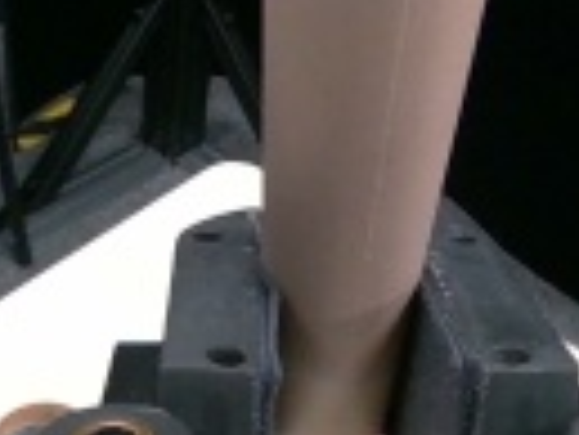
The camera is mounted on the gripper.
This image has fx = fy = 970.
Q1. distance from the spot at pixel [500, 275] to the handle @ [365, 186]? Report lengths in mm. No need to be exact. Tell me briefly.
A1. Best guess: 22 millimeters.

Q2. Hey, which is nearer the camera, the spot at pixel [504, 118] or the spot at pixel [500, 275]? Answer in a sentence.
A2. The closer one is the spot at pixel [500, 275].

Q3. Depth of the spot at pixel [495, 33] from the viewer? Report lengths in mm. No need to be exact. Answer in a sentence.
A3. Its depth is about 1299 millimeters.

Q4. What depth would a depth sensor at the camera report for the handle @ [365, 186]? Report lengths in mm. No need to be exact. Answer in a sentence.
A4. The camera is 85 millimeters from the handle @ [365, 186].

